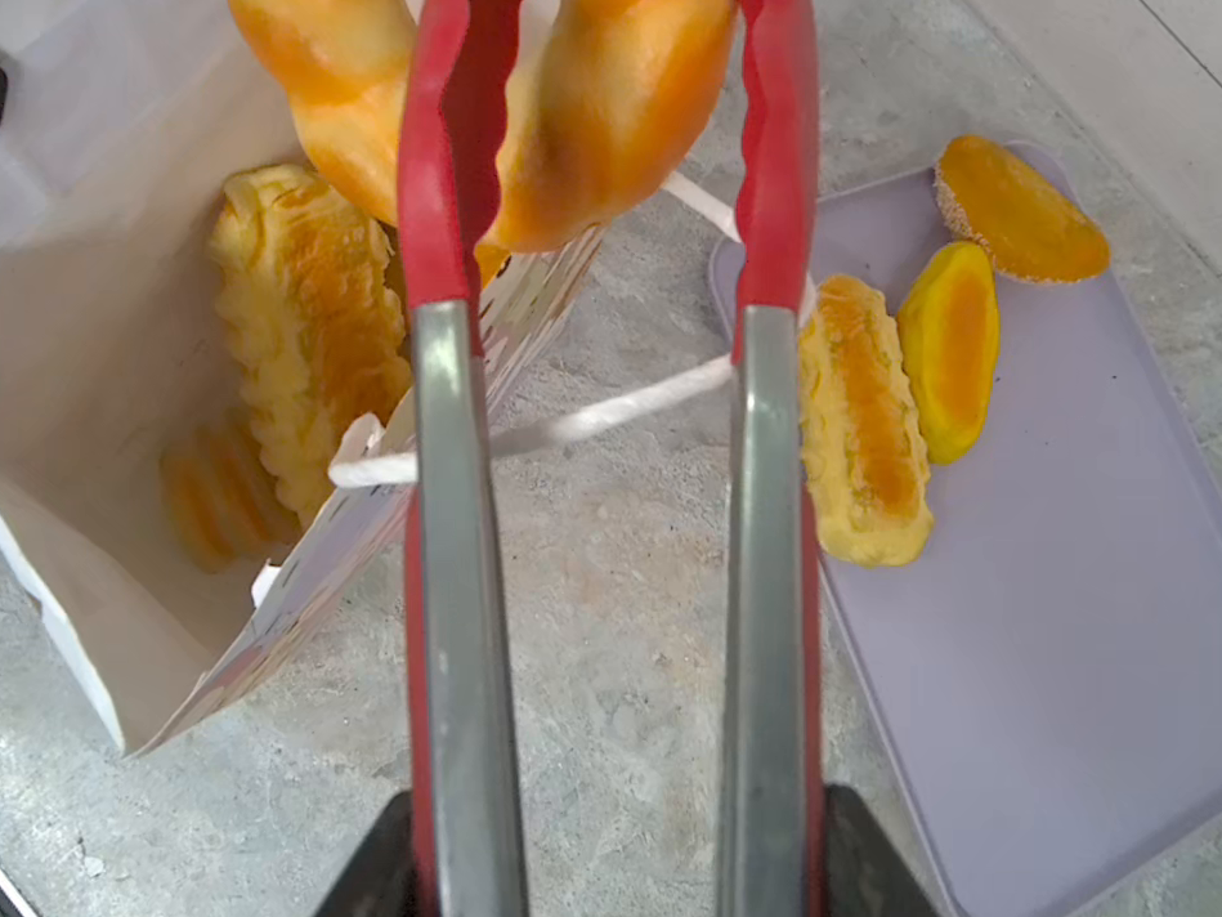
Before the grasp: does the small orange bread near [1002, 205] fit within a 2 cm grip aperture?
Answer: no
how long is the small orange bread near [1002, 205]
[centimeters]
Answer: 11 cm
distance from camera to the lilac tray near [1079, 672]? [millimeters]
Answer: 488 mm
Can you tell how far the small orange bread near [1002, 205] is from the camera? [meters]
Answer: 0.50 m
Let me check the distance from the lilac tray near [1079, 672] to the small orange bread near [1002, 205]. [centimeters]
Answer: 25 cm
